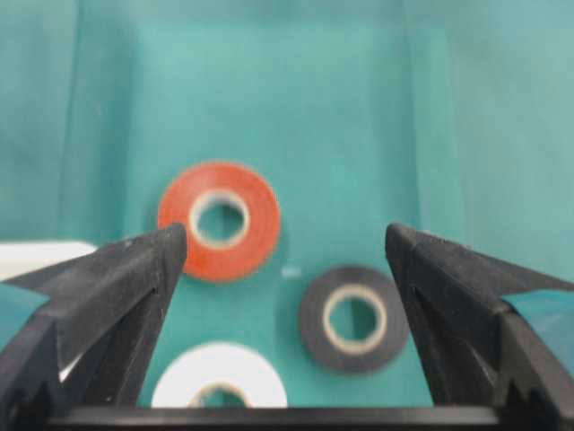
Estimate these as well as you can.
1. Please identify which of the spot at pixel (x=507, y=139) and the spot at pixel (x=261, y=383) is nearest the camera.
the spot at pixel (x=261, y=383)
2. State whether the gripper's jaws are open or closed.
Open
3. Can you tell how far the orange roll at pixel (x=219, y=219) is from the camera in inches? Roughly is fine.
around 15 inches
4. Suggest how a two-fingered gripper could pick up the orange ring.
Grip its outer edges from opposite sides
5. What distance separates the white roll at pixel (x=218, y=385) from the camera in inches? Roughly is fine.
around 13 inches
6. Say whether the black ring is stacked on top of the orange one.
No
